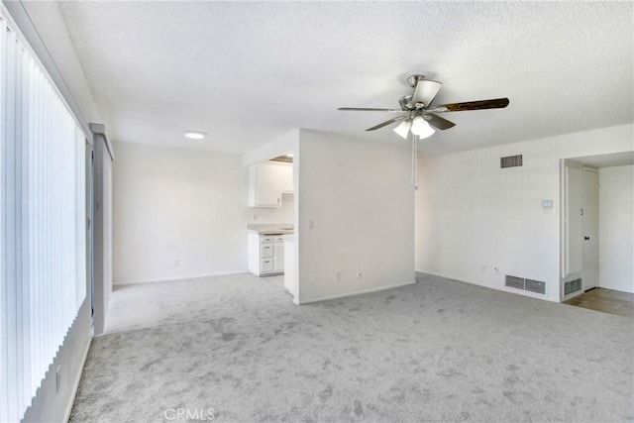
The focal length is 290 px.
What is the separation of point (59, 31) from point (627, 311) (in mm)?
6415

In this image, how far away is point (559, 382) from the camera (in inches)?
87.0

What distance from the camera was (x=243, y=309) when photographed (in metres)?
3.77

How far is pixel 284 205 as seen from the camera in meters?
6.47

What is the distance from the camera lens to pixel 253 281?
5.21m

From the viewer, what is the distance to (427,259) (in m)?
6.09

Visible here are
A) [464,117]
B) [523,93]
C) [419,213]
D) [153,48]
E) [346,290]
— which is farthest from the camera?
[419,213]

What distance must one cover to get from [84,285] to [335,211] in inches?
117

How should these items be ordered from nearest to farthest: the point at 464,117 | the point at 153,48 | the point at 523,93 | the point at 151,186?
1. the point at 153,48
2. the point at 523,93
3. the point at 464,117
4. the point at 151,186

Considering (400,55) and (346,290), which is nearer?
(400,55)

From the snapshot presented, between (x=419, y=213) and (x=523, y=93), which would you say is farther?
(x=419, y=213)

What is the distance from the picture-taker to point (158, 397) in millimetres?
2002

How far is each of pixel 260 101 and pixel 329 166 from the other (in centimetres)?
157

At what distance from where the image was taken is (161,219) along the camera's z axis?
5301 millimetres

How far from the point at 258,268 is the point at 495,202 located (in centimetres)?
441

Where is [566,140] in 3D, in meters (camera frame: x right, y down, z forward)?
(3.56, -1.02, 4.17)

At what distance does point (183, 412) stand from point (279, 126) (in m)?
3.20

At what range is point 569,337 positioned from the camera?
3.01m

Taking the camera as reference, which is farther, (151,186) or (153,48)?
(151,186)

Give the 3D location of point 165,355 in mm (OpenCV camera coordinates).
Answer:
(-1338, 1272, 2582)

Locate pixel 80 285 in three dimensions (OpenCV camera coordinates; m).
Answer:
(-1.88, 0.59, 2.33)

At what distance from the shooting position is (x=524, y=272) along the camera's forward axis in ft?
15.1

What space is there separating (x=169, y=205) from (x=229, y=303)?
2448mm
